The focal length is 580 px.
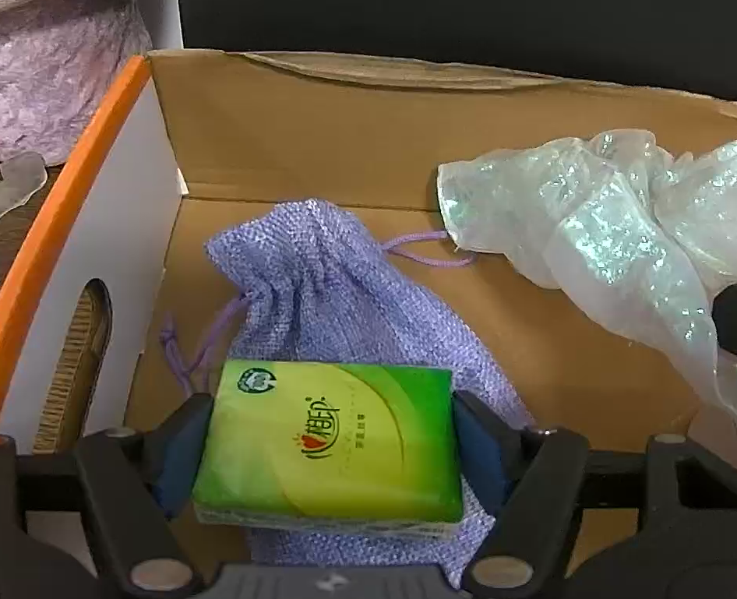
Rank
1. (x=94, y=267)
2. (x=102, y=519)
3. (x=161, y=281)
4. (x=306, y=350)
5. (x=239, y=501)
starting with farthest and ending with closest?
(x=161, y=281) → (x=306, y=350) → (x=94, y=267) → (x=239, y=501) → (x=102, y=519)

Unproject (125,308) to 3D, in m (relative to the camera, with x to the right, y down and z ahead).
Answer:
(-0.078, 0.004, 0.177)

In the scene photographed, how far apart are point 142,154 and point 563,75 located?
0.506ft

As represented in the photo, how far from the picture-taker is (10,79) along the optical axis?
211 mm

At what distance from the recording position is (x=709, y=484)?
0.08m

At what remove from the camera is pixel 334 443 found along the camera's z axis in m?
0.13

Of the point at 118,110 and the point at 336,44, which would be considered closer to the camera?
the point at 118,110

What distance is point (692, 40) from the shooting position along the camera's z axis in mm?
176

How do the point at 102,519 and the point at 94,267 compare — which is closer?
the point at 102,519

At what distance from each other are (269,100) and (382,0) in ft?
0.17

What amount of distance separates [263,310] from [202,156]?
0.253 feet

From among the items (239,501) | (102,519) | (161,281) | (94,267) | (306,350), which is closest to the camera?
(102,519)

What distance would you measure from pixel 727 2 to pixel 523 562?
0.663ft

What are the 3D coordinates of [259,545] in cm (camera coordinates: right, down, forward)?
(-2.9, 6.7, 14.7)

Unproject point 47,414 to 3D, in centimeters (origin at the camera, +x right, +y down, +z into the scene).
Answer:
(-8.0, 3.0, 12.8)

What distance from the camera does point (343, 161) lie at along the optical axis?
8.59 inches

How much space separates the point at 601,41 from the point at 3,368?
210mm

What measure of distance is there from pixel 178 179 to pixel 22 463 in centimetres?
15.6

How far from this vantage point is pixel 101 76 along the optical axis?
23.7 cm

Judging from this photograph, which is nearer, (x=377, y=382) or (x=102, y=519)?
(x=102, y=519)

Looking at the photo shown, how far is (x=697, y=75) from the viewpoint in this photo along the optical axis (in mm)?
187

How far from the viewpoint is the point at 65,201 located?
0.14 meters

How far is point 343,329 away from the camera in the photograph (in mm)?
179
